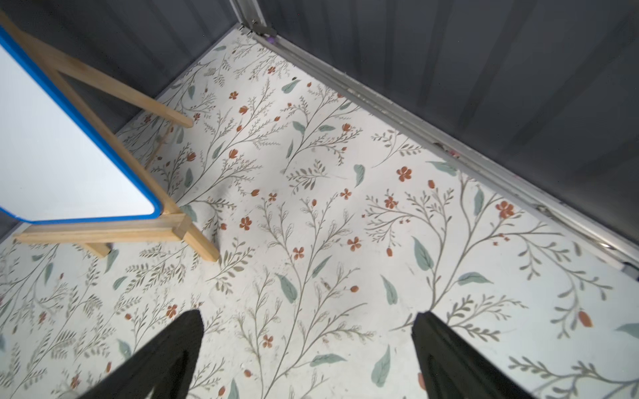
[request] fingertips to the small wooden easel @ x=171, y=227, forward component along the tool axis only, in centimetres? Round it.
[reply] Looks like 10 cm.
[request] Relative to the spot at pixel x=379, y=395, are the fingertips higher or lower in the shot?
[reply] The fingertips are higher in the shot.
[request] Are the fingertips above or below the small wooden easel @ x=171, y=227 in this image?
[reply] The fingertips appear below the small wooden easel @ x=171, y=227 in the image.
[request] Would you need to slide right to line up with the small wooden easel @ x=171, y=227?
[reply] no
